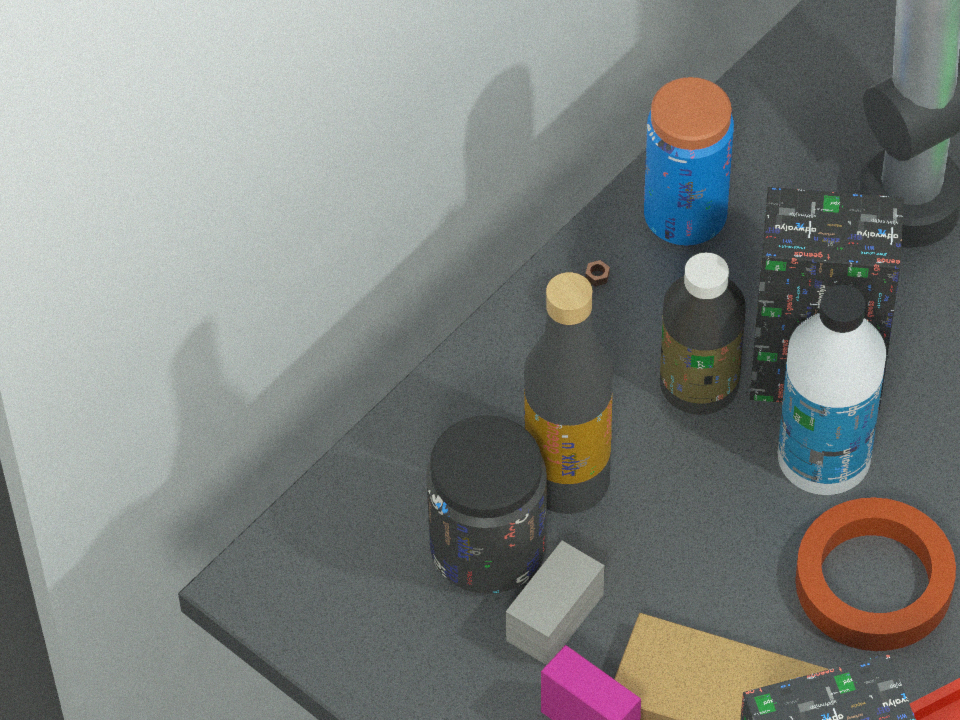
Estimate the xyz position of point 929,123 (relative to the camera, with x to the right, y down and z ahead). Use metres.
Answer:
(0.317, -0.167, 2.471)

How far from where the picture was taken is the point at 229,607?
242.4cm

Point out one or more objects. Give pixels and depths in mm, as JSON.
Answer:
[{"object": "box", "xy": [820, 261], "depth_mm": 2361}]

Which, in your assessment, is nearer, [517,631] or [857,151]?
[517,631]

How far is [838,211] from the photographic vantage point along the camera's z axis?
238.3 centimetres

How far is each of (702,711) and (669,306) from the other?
28.6 centimetres

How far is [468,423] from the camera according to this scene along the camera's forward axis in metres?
2.37

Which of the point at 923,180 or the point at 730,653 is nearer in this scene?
the point at 730,653

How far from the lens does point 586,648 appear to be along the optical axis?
7.879ft

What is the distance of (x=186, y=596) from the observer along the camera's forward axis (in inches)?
95.67

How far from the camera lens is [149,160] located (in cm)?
235.9

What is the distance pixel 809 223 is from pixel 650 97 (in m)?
0.61

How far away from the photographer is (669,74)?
297.3 cm

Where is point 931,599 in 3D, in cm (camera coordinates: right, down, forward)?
(30.8, 16.3, 239.1)

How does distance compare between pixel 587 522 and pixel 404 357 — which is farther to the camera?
pixel 404 357

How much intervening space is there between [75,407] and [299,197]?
0.767 ft

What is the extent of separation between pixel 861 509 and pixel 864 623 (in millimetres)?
91

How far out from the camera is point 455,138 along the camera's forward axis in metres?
2.71
